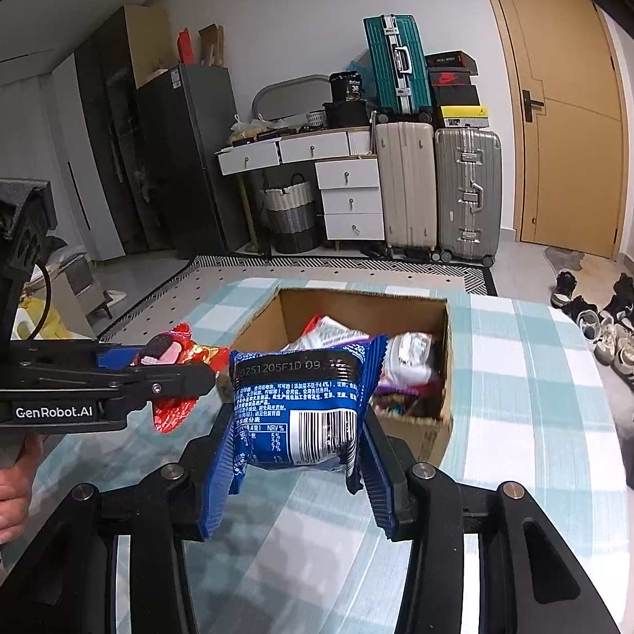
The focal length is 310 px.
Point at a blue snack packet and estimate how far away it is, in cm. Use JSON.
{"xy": [300, 405], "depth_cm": 9.9}
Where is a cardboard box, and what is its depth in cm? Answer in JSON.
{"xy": [280, 322], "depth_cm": 37.5}
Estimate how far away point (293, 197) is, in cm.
171.8
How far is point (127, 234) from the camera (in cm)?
247.6
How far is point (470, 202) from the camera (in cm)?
127.7
